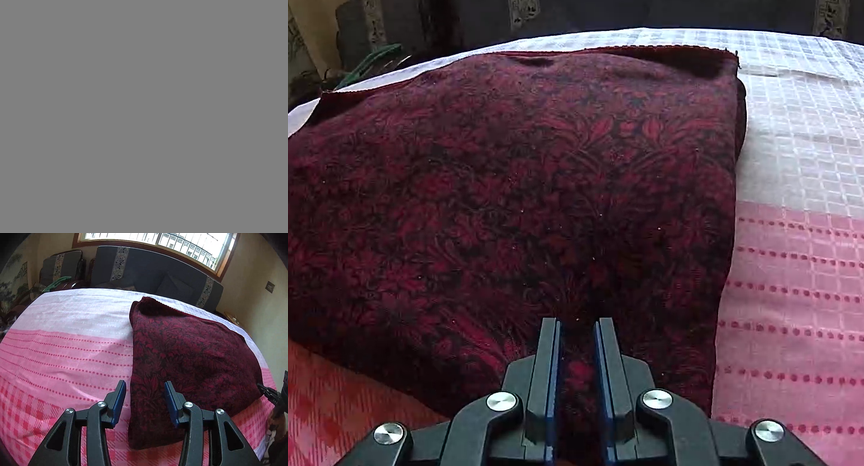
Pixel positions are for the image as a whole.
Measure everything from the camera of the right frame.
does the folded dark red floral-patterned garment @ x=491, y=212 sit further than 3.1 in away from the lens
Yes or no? Yes.
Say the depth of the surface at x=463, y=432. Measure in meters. 0.065
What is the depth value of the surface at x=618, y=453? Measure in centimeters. 6.5
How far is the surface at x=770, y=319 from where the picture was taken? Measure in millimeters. 143
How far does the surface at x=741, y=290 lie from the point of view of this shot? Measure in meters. 0.156
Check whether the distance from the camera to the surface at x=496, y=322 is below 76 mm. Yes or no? No.
